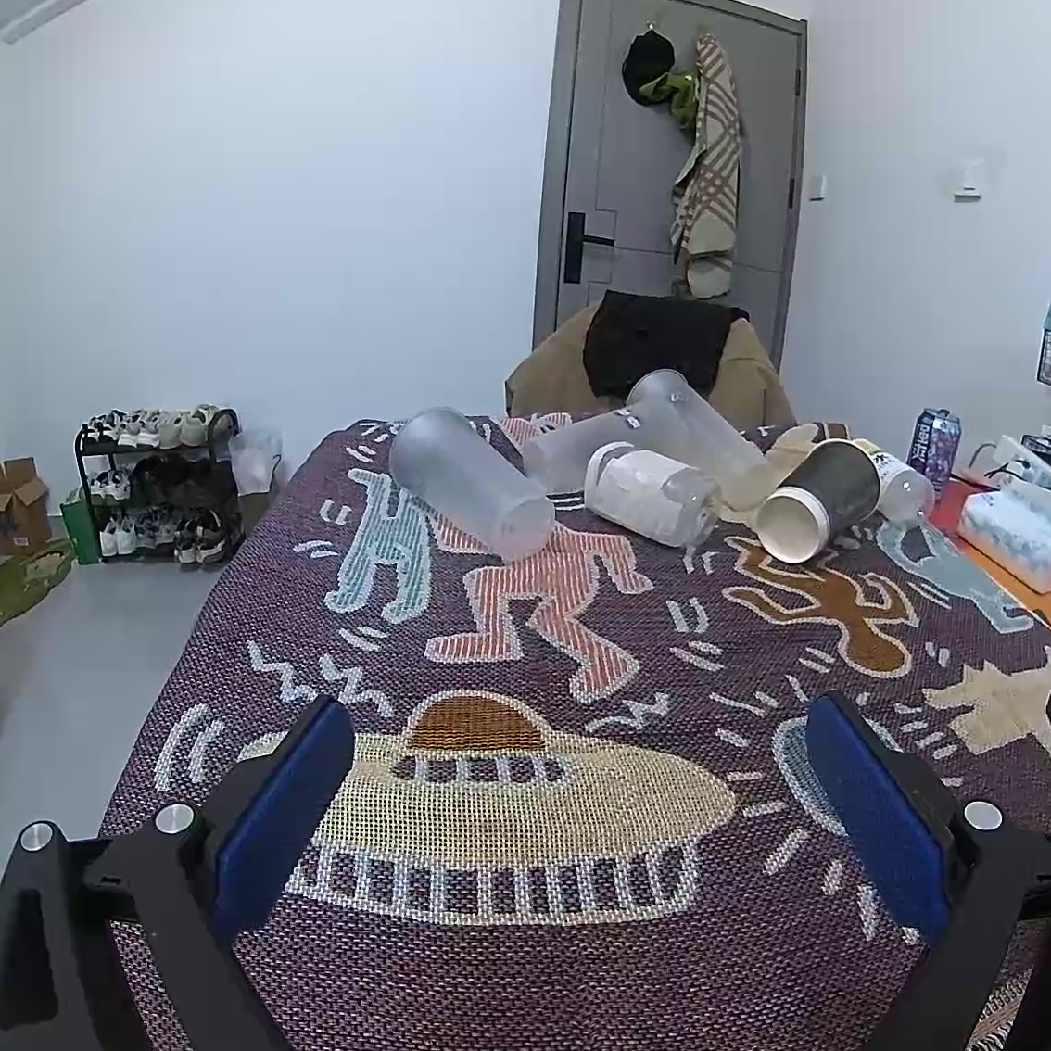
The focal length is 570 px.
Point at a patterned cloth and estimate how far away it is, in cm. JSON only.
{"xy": [577, 965], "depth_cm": 17.1}
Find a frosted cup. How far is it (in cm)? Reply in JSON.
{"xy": [472, 483], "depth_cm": 44.0}
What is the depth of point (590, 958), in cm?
17.3
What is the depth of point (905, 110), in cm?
104.8
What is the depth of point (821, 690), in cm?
32.4
